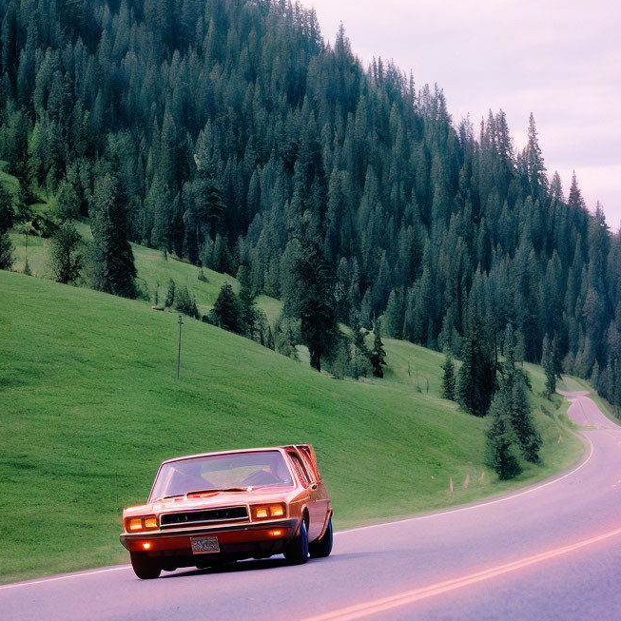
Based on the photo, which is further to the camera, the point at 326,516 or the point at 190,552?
the point at 326,516

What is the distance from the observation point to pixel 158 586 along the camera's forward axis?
10.1 meters

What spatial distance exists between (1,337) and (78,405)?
1033 cm

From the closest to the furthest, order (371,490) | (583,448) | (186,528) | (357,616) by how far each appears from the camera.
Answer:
(357,616)
(186,528)
(371,490)
(583,448)

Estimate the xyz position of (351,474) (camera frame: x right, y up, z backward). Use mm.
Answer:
(2142, -8566, -43913)

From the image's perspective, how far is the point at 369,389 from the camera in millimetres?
72106

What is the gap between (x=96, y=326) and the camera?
195 ft

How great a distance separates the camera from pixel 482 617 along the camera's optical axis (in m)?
6.97

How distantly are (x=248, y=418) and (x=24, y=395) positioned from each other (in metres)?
13.5

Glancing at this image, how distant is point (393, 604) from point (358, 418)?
165ft

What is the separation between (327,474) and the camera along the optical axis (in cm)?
4297

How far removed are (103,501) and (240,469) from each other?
63.3 feet

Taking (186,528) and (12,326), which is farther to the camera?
(12,326)

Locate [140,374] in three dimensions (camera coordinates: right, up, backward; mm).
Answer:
(-10520, -3934, -51639)

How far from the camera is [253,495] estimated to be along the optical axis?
10896 millimetres

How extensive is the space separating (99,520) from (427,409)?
4605 cm

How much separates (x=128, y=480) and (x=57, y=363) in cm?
1703

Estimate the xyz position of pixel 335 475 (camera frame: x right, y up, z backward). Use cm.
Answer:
(126, -842, -4266)

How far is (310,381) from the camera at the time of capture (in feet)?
209

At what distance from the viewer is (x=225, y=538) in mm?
10412

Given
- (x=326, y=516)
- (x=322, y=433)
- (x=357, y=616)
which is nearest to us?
(x=357, y=616)

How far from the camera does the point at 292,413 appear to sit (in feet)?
175

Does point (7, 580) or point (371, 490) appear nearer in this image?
point (7, 580)
